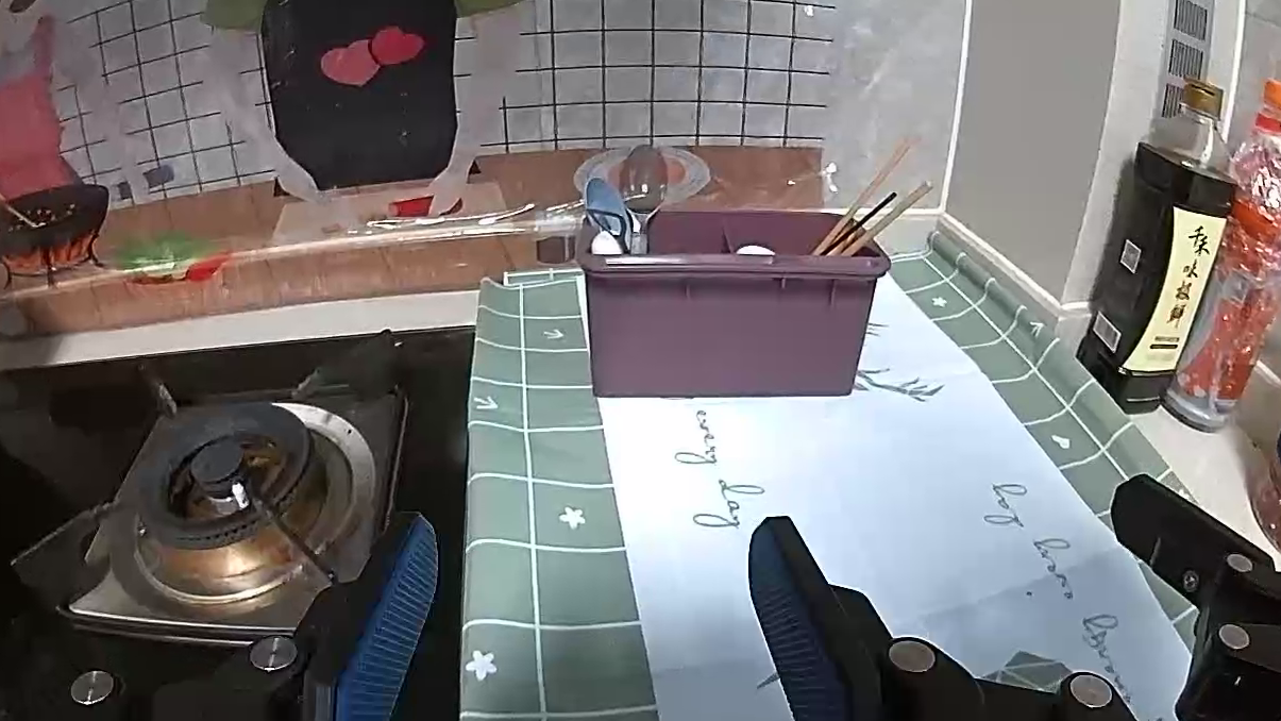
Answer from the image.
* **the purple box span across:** 0.182 m
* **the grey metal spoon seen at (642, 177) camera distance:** 0.551 m
